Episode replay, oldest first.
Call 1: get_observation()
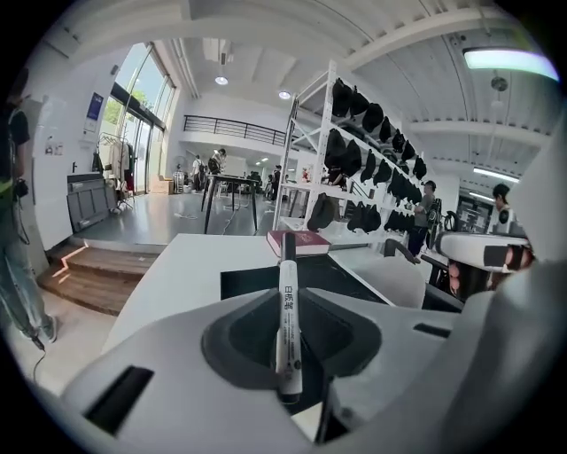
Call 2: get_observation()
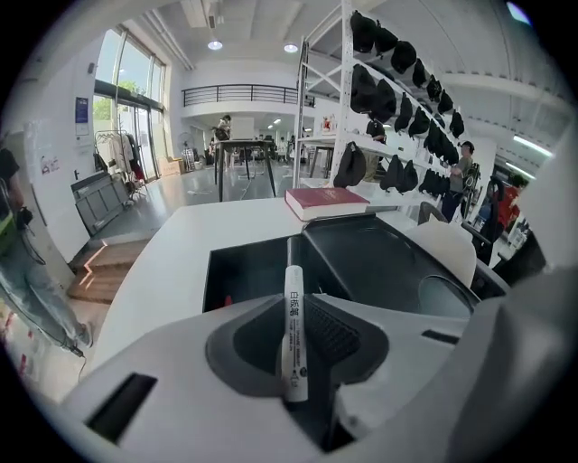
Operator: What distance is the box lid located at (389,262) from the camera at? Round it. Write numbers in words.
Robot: Thirteen centimetres.
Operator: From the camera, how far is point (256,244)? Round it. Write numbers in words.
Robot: Seventeen centimetres.
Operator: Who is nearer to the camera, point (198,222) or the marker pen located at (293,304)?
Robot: The marker pen located at (293,304).
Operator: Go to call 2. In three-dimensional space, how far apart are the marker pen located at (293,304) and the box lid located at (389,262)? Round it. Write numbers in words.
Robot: Eleven centimetres.
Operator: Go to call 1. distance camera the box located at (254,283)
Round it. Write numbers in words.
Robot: Twenty-six centimetres.
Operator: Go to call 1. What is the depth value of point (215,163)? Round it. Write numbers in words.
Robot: Two hundred ninety-nine centimetres.
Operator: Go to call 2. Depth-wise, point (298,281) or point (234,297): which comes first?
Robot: Point (298,281).
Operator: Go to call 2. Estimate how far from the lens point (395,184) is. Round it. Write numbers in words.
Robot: Seventy-five centimetres.
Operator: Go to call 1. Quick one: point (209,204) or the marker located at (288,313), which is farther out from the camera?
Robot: Point (209,204).
